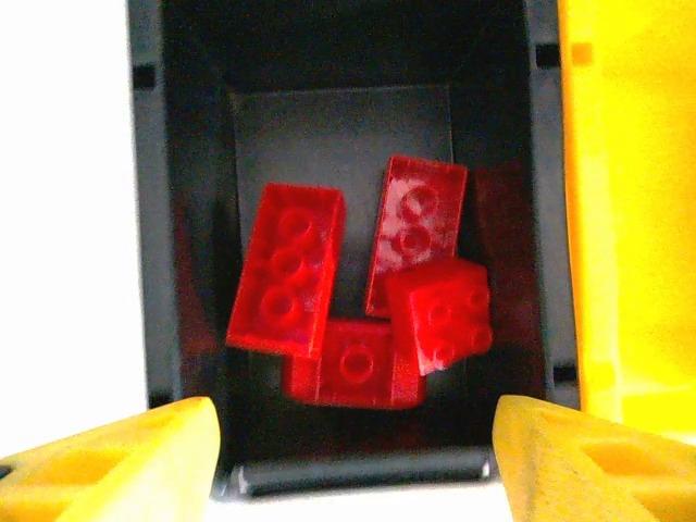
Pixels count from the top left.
Question: Please tell me the depth of the black container located at [185, 218] as seen from the camera.
Answer: 0.125 m

Question: Please tell me the depth of point [89, 350] as seen from the camera.
Answer: 0.192 m

Question: Please tell me the depth of point [414, 190] as seen from the camera.
Answer: 0.170 m

Question: Please tell me the depth of point [396, 270] as seen from the camera.
Answer: 0.171 m

